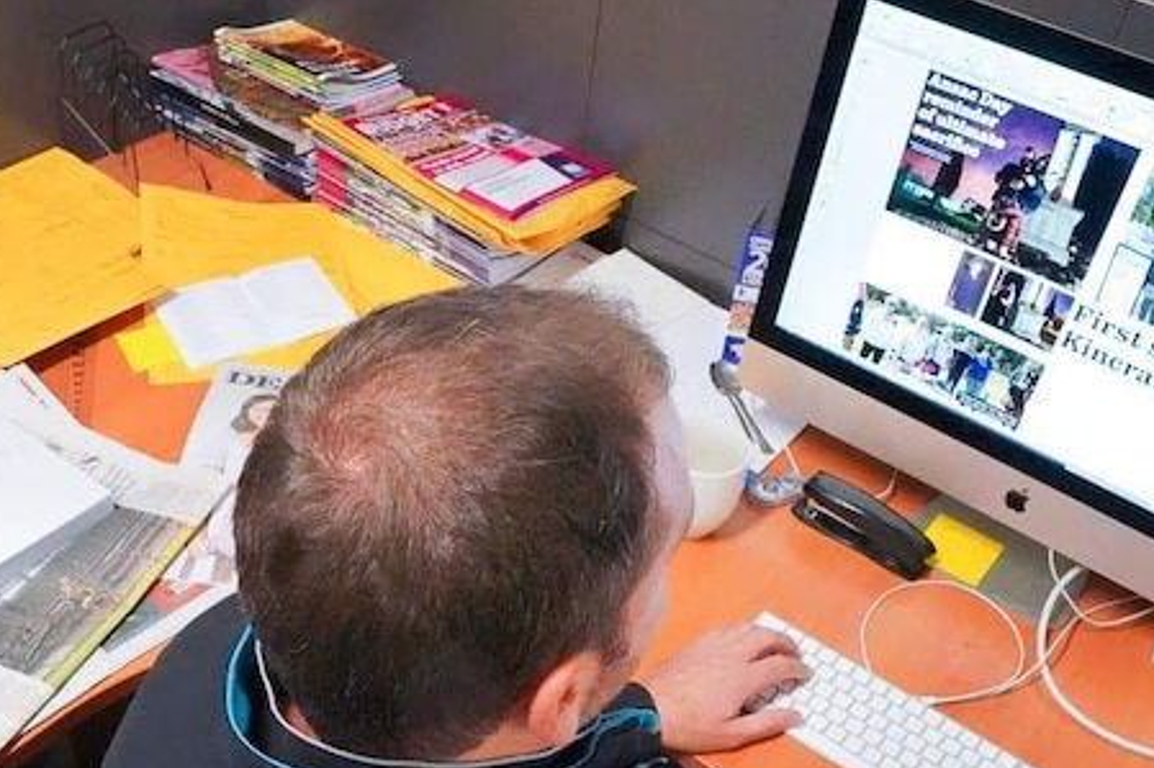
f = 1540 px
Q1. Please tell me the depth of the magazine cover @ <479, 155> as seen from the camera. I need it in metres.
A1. The depth is 1.817 metres.

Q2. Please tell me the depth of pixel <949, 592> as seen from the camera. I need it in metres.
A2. The depth is 1.499 metres.

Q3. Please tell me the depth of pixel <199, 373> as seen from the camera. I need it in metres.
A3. The depth is 1.673 metres.

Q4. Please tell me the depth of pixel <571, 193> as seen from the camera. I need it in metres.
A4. The depth is 1.773 metres.

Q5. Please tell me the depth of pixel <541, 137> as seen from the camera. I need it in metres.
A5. The depth is 1.879 metres.

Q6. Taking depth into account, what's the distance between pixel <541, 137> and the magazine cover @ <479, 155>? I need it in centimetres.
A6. Close to 10.3 centimetres.

